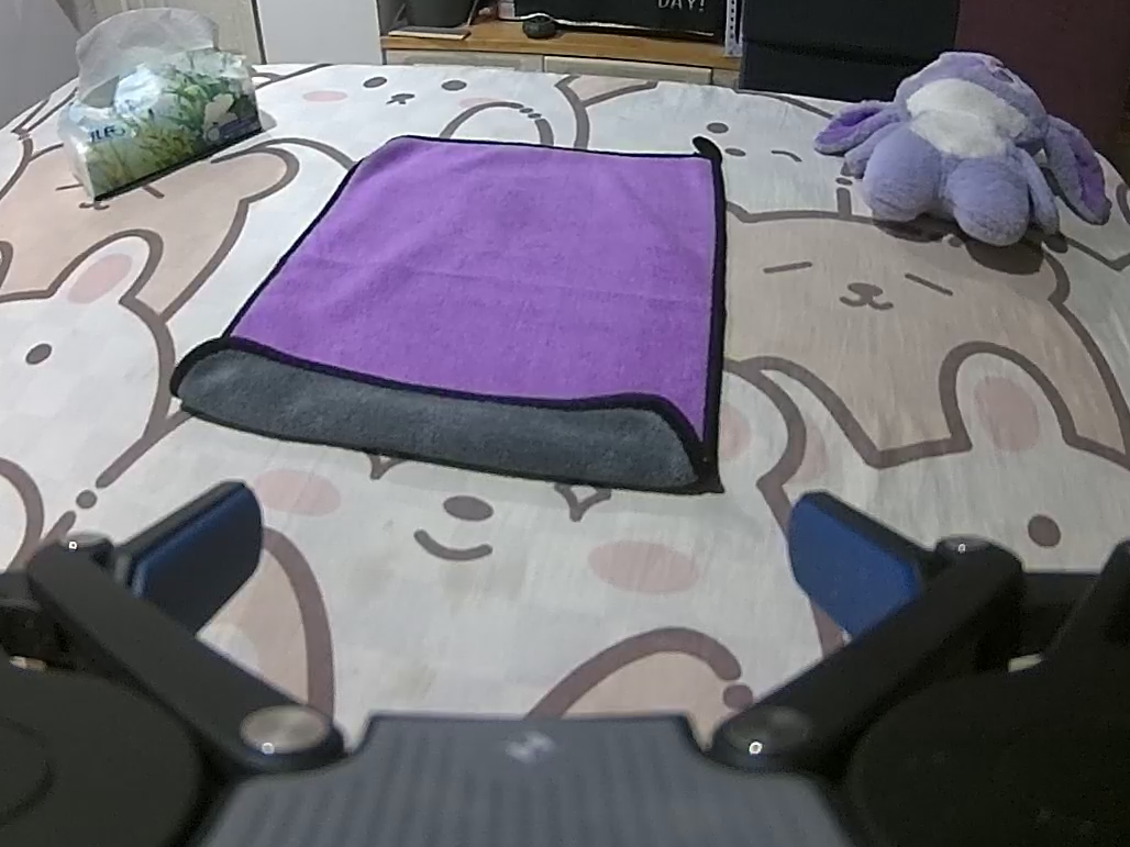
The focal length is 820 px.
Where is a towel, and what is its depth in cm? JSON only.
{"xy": [496, 265], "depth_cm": 54.1}
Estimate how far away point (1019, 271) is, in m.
0.527
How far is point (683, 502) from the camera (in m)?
0.387
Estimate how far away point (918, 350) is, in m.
0.465
